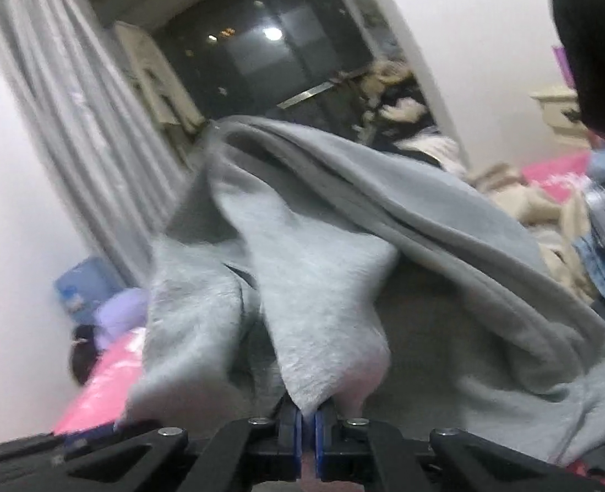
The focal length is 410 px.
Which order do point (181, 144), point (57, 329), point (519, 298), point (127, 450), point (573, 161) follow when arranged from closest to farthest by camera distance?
point (127, 450) < point (519, 298) < point (573, 161) < point (57, 329) < point (181, 144)

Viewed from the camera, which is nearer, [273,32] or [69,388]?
[69,388]

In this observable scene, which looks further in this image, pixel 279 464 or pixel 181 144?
pixel 181 144

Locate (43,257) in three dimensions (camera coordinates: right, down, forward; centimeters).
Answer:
(-117.3, 1.5, 161.2)

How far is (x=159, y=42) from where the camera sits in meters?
2.922

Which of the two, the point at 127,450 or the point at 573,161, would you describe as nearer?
the point at 127,450

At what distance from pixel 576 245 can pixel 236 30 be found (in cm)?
341.0

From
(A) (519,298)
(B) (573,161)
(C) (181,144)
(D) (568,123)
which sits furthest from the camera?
(C) (181,144)

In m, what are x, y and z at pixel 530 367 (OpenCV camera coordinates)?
(0.160, 0.080, 0.248)

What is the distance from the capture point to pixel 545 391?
0.800 feet

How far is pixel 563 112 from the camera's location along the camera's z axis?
3.990 ft

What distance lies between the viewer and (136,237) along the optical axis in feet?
5.771

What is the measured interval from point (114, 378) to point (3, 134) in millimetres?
1605

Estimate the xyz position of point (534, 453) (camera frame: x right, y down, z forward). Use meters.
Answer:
(0.148, 0.125, 0.206)

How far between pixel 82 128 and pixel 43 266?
2.094ft

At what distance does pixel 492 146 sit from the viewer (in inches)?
62.42

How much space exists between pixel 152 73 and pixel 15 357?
212.3 centimetres

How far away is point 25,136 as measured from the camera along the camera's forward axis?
1.731m

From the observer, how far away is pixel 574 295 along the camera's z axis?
0.243 meters

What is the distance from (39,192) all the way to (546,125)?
7.599 feet

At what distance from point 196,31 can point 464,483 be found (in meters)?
3.654

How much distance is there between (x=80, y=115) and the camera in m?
1.588

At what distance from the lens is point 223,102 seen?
3247 mm
